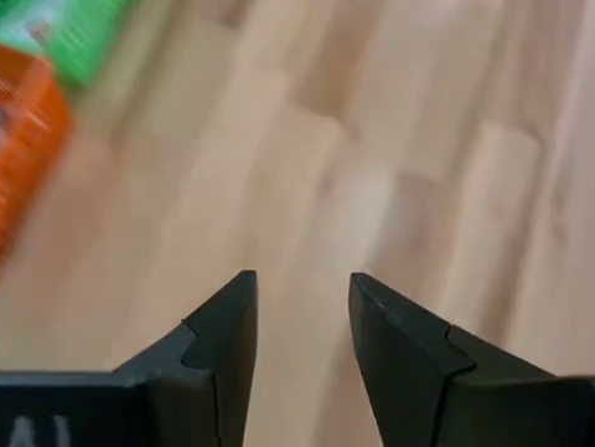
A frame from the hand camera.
3D distance between pixel (311, 30) and pixel (538, 330):
23.9 cm
distance from camera to pixel (311, 30):
28.5 cm
pixel (493, 262) depth value:
24.4 cm
Euclidean pixel (87, 205)–pixel (326, 399):
18.9 cm
